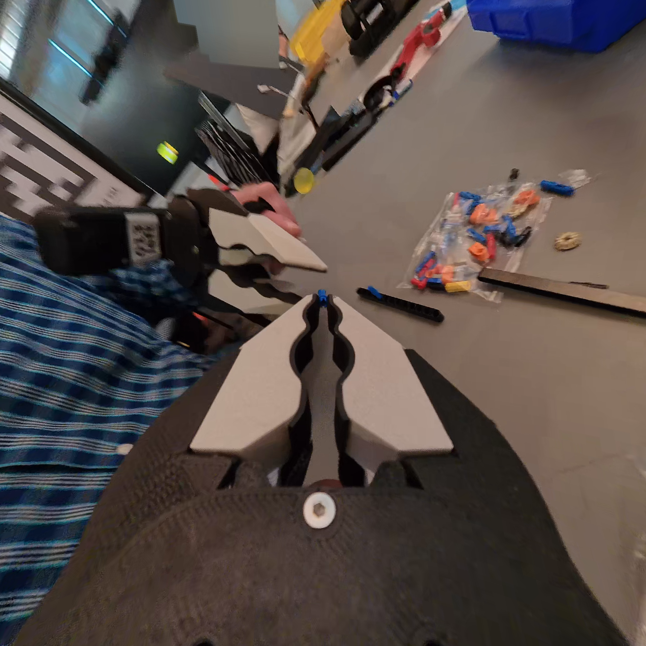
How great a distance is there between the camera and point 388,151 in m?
0.412

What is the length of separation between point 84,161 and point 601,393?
81.1cm

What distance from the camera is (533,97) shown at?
25.8cm

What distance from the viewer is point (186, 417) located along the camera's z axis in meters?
0.071

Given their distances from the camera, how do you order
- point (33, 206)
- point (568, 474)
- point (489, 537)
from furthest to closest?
point (33, 206)
point (568, 474)
point (489, 537)

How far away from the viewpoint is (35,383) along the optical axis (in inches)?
7.75

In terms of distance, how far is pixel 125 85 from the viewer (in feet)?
8.924

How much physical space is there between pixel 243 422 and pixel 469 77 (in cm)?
49.7

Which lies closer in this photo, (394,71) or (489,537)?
(489,537)

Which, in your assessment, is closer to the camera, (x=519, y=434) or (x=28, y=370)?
(x=519, y=434)

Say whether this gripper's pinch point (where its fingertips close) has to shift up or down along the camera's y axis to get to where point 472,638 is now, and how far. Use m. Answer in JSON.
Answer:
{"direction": "down", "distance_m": 0.058}

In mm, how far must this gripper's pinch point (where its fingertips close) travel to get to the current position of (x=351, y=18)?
1064

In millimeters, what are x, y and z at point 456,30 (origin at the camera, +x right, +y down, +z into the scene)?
(229, -502, 465)

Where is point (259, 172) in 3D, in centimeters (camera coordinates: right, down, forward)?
(-43.9, -104.4, 187.5)

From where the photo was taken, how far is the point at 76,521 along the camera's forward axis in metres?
0.164

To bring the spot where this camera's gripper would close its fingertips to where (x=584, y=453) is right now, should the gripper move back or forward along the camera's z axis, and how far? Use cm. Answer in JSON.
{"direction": "back", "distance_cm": 2.4}

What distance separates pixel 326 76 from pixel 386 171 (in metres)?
1.167

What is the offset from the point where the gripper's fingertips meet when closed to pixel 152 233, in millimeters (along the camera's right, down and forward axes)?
(-142, -59, 72)

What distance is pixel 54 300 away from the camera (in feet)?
0.795

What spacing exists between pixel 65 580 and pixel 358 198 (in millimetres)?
439

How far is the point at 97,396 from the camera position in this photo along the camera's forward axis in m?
0.226

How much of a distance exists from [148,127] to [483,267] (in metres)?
4.001

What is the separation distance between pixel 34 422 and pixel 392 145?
0.508m

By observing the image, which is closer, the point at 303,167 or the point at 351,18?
the point at 303,167

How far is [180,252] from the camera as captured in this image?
229 millimetres

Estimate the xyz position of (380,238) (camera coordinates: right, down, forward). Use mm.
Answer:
(67, -100, 319)

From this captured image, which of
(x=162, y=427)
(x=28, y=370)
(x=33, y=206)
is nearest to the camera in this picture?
(x=162, y=427)
